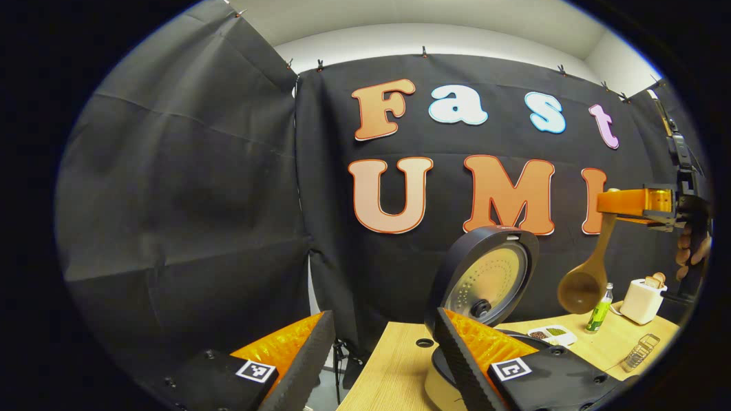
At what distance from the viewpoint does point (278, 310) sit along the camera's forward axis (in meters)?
0.658

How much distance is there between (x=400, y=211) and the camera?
0.802 m

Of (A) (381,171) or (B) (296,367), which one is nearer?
(B) (296,367)

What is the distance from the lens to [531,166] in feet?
2.062

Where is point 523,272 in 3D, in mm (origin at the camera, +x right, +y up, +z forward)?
(313, -148, 335)

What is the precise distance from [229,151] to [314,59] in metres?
0.880

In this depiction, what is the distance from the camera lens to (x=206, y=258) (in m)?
0.421

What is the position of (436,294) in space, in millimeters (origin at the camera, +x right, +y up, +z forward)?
(106, -153, 296)

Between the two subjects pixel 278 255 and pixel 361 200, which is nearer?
pixel 278 255

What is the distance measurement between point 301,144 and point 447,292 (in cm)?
90.4

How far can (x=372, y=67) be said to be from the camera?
881 millimetres

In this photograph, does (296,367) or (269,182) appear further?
(269,182)

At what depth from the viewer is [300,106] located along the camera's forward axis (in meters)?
0.958

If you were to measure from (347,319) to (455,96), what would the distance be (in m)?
1.236

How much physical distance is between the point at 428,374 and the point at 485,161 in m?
0.747

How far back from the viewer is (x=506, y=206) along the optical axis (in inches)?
25.83

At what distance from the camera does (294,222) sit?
2.893 feet
